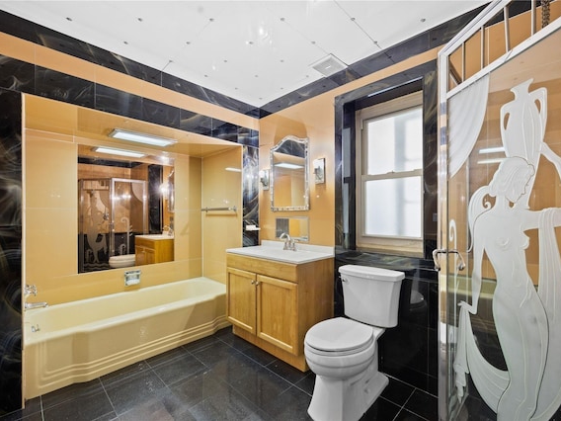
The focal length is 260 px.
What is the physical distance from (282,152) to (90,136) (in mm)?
1933

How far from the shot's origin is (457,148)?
132cm

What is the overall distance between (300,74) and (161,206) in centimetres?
222

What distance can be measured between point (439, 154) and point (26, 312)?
3267 millimetres

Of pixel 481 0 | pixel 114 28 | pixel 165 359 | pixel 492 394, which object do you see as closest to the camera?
pixel 492 394

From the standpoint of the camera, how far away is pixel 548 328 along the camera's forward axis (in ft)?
3.09

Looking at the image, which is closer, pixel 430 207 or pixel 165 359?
pixel 430 207

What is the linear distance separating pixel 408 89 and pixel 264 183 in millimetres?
1695

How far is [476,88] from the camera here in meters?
1.22

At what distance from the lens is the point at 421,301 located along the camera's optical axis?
183 centimetres

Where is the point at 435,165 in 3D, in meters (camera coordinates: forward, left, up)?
(1.78, -1.06, 0.31)

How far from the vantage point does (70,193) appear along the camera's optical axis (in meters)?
2.55

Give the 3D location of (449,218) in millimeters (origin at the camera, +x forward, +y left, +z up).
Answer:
(1383, -904, -44)

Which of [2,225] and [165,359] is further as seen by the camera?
[165,359]

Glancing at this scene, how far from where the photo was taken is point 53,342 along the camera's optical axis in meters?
1.86

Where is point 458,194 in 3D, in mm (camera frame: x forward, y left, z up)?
(1326, -913, 84)

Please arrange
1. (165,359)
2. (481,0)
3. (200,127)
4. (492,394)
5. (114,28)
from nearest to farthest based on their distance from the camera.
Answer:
(492,394), (481,0), (114,28), (165,359), (200,127)

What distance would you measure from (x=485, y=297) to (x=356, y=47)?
1939 millimetres

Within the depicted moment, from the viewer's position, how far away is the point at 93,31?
6.23ft

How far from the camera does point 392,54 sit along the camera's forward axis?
79.7 inches

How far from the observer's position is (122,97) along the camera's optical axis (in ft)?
7.12

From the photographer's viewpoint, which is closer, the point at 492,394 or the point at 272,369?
the point at 492,394

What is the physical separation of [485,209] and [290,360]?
1784 millimetres
